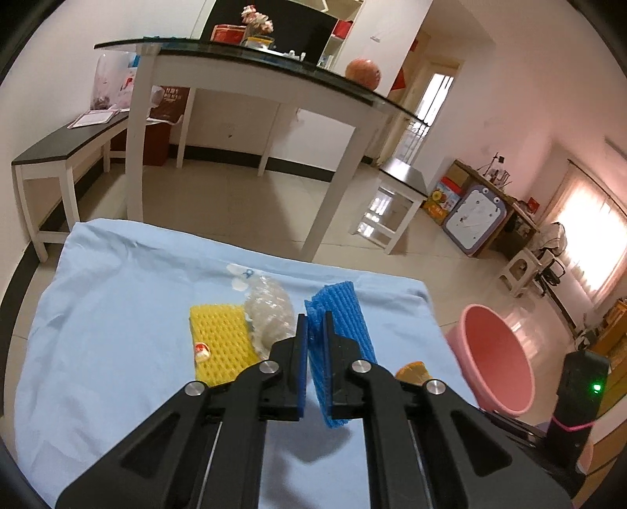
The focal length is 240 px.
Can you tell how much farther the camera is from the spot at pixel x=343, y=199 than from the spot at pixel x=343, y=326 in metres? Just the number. 1.72
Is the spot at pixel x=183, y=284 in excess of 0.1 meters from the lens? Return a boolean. true
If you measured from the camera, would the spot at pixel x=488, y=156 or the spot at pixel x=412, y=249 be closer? spot at pixel x=412, y=249
